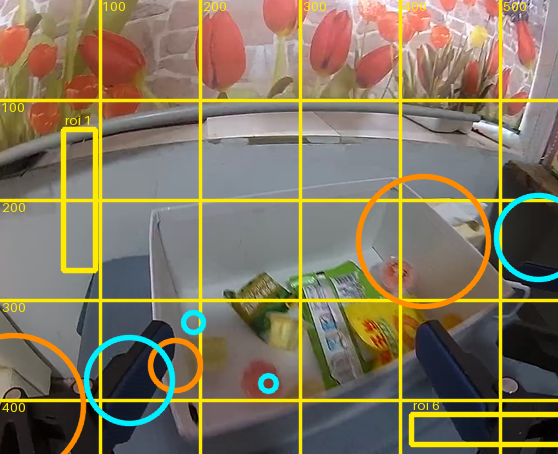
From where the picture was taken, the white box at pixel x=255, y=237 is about 32.0 centimetres away.
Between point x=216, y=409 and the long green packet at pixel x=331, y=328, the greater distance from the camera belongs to the long green packet at pixel x=331, y=328.
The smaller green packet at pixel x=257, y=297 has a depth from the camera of 30.7 centimetres.
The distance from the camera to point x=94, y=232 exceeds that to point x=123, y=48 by 15.4 centimetres.
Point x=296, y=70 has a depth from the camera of 34.3 centimetres.
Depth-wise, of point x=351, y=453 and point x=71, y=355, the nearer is point x=351, y=453.
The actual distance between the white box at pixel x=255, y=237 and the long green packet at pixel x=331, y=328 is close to 12.6 centimetres.
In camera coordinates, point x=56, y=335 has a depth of 52.0 centimetres.
